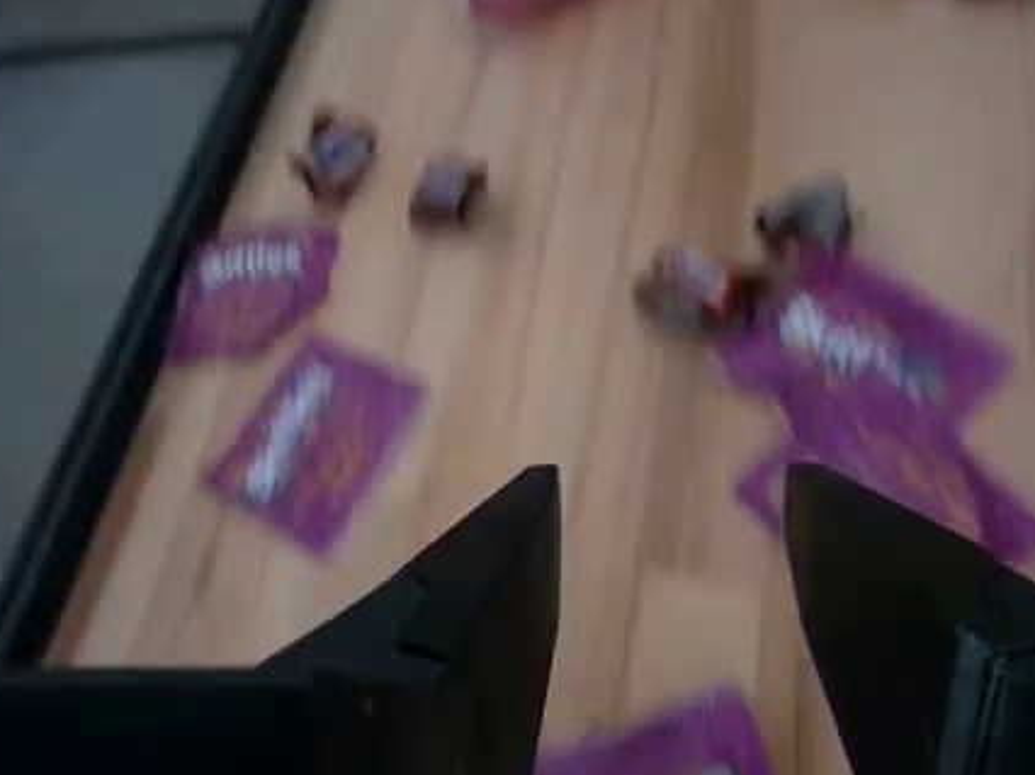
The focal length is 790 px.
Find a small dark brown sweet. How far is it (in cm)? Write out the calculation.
Position in the image: (453, 183)
Opposite edges: (440, 225), (456, 162)
Size in the image = √((456 − 440)² + (225 − 162)²) = 65 px
Real size ≈ 2.9 cm
Depth = focal length × real size / size in the image = 790 × 2.9 / 65 = 35.2 cm
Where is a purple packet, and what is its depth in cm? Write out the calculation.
Position in the image: (324, 431)
Opposite edges: (265, 519), (368, 358)
Size in the image = √((368 − 265)² + (519 − 358)²) = 191 px
Real size ≈ 8.1 cm
Depth = focal length × real size / size in the image = 790 × 8.1 / 191 = 33.5 cm
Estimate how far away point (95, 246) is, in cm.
169.0
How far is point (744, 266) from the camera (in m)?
0.318
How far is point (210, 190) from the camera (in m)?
0.412
